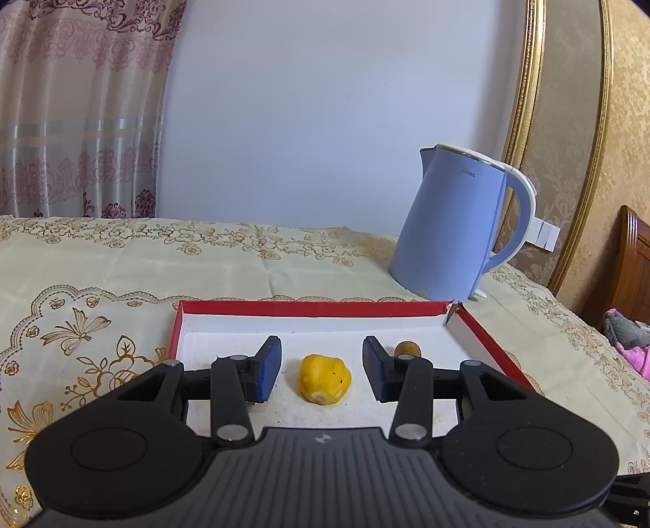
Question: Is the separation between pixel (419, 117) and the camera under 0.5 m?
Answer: nope

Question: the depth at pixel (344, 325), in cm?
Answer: The depth is 32 cm.

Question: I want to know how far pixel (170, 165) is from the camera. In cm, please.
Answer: It's roughly 106 cm from the lens.

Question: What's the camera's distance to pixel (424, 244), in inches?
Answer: About 17 in from the camera.

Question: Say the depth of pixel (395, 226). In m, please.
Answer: Roughly 1.05 m from the viewpoint.

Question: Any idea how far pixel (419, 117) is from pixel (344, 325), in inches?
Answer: Around 33 in.

